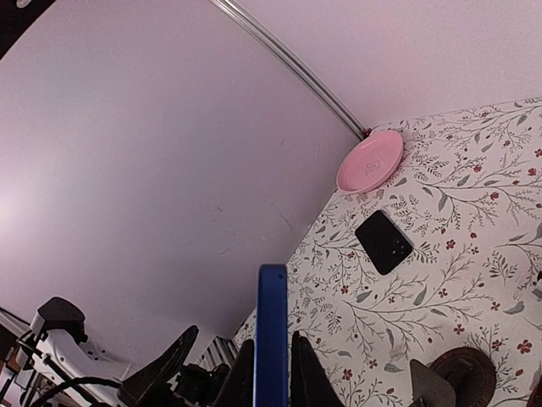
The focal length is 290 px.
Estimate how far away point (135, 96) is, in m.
0.610
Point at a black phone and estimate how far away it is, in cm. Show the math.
Location: (383, 241)
Edge pixels: (367, 255), (397, 228)
Span in the image = √((397 - 367)² + (255 - 228)²) = 40 px
Actual span ≈ 7.2 cm
Distance = focal length · actual span / span in the image = 290 · 7.2 / 40 = 52.2 cm
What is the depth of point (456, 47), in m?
0.410
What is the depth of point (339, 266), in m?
0.554
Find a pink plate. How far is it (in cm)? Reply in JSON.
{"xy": [369, 164], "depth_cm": 68.7}
